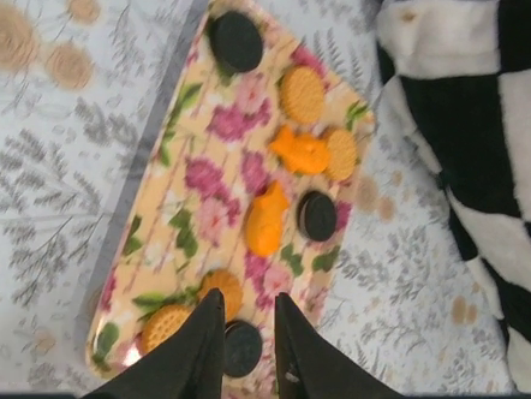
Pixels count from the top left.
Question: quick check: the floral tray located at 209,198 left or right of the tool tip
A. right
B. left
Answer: B.

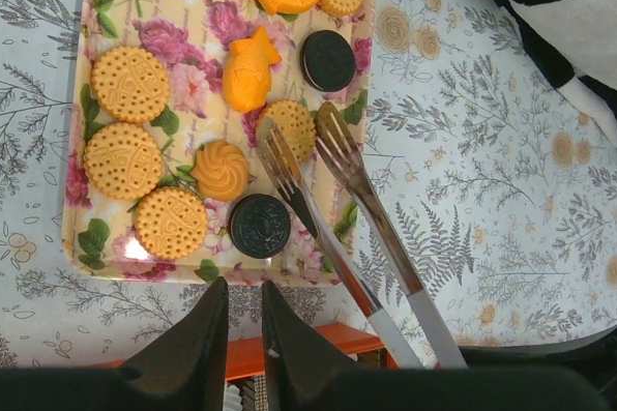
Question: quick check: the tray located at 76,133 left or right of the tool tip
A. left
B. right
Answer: A.

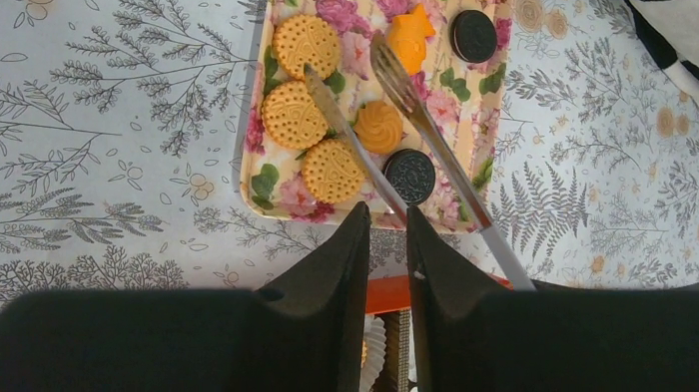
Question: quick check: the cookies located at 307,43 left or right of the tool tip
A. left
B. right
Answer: A.

